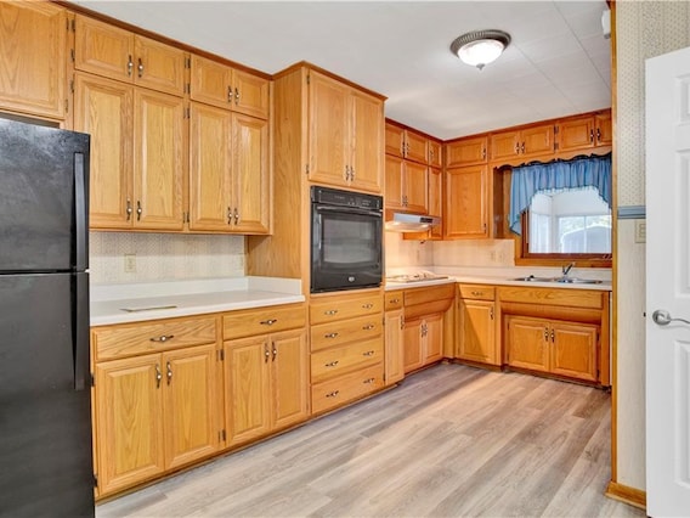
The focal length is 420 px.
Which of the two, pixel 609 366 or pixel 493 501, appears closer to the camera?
pixel 493 501

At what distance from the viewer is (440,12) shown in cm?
222

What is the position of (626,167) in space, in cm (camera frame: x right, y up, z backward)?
(136, 44, -207)

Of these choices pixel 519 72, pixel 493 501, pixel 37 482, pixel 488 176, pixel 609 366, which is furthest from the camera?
pixel 488 176

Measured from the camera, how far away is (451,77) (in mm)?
3051

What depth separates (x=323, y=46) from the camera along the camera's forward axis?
2583mm

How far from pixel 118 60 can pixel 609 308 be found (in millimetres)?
4012

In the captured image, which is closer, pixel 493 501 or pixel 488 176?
pixel 493 501

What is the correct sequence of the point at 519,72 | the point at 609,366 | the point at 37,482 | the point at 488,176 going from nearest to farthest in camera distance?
the point at 37,482, the point at 519,72, the point at 609,366, the point at 488,176

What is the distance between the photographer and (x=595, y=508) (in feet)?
6.55

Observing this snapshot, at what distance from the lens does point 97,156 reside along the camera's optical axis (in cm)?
219

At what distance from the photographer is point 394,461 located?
7.92 ft

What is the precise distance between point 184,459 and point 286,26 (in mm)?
2441

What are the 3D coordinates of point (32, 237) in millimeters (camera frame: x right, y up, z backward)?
(-1224, 83, -1587)

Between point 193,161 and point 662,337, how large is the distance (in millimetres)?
2608

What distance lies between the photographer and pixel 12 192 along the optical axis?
5.07ft

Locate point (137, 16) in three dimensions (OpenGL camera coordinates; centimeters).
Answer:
(-111, 130, -219)

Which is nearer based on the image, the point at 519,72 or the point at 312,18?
the point at 312,18

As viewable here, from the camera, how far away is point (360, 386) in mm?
3243

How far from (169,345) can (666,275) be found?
2331 millimetres

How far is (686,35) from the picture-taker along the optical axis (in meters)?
1.89

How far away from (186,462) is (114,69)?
2178 mm

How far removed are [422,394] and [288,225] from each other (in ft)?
6.02
